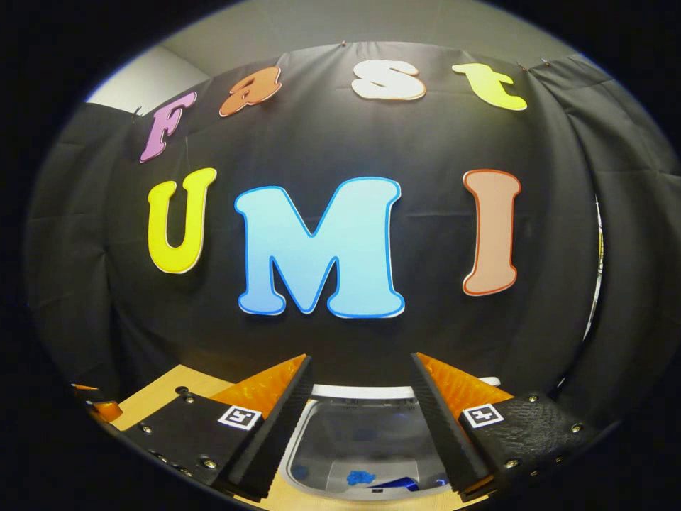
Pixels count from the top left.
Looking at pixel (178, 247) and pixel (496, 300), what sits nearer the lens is pixel (496, 300).
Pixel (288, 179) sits 18.1 in from the camera.
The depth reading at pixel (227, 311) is 20.3 in.
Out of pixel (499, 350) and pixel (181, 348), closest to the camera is pixel (499, 350).
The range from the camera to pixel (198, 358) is 22.6 in.
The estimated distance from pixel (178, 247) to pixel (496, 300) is 33.1 in.
